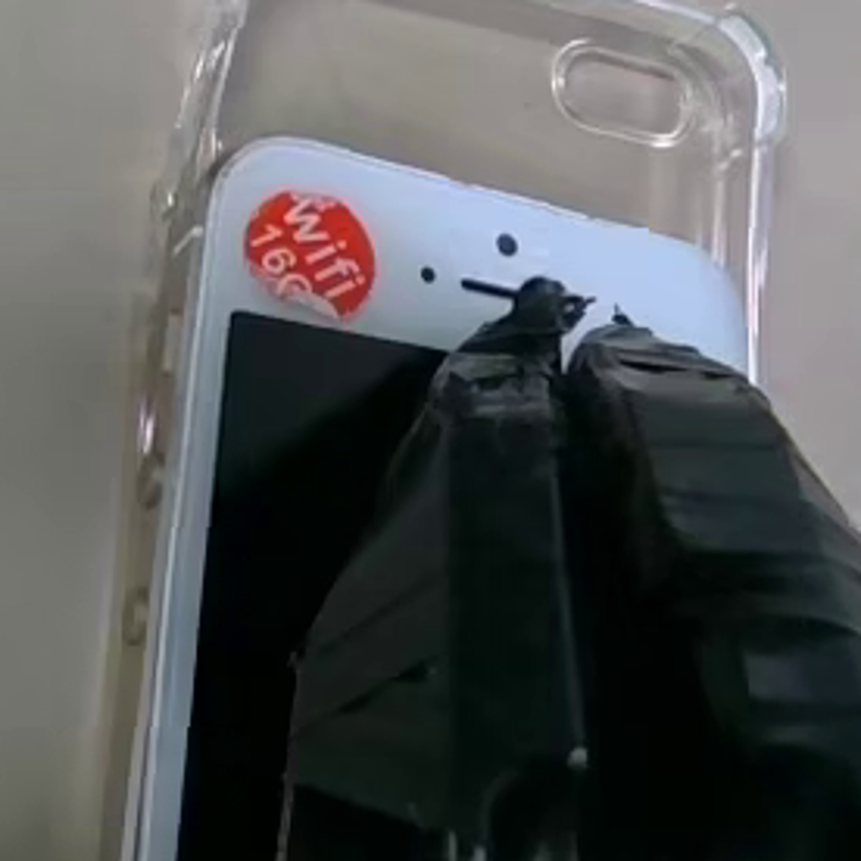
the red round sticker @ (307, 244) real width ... 11 mm
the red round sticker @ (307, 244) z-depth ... 99 mm
